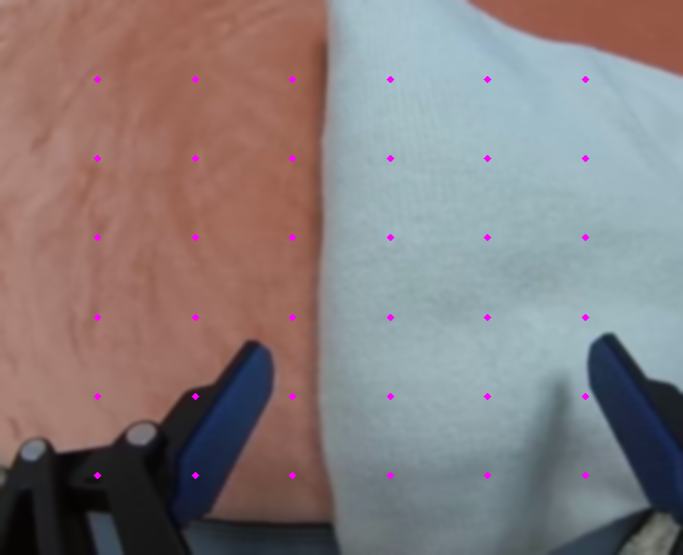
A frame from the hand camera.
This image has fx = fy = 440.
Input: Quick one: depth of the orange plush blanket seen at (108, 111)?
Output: approximately 23.6 centimetres
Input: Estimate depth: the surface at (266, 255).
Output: approximately 21.7 centimetres
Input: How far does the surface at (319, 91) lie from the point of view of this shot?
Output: approximately 24.5 centimetres
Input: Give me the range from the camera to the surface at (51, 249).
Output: approximately 21.1 centimetres
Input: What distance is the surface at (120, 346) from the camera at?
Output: approximately 20.2 centimetres
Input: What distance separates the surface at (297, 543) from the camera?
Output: approximately 19.7 centimetres
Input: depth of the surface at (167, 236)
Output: approximately 21.6 centimetres
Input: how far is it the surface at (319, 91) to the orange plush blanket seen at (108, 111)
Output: approximately 13.8 centimetres
